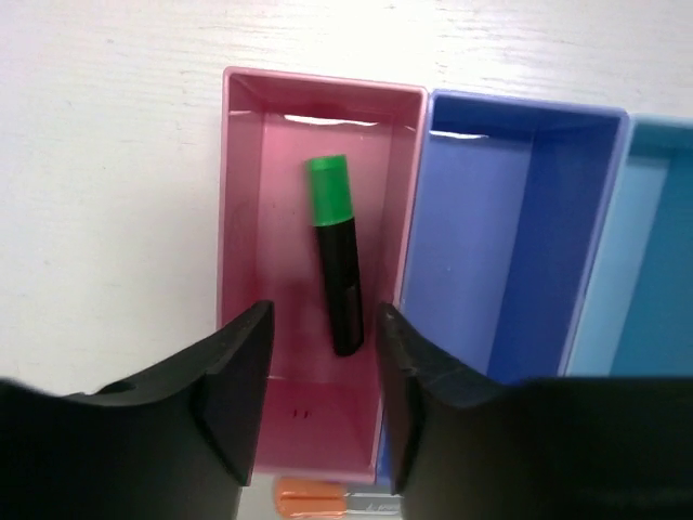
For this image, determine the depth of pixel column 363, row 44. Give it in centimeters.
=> 21.3 centimeters
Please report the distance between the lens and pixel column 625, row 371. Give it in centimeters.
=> 24.2 centimeters
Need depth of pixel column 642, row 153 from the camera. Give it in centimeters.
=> 22.1 centimeters
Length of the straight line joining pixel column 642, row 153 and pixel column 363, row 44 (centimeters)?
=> 15.7 centimeters
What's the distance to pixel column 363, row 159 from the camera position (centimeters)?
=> 22.4 centimeters
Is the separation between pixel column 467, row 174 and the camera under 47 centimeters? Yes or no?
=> Yes
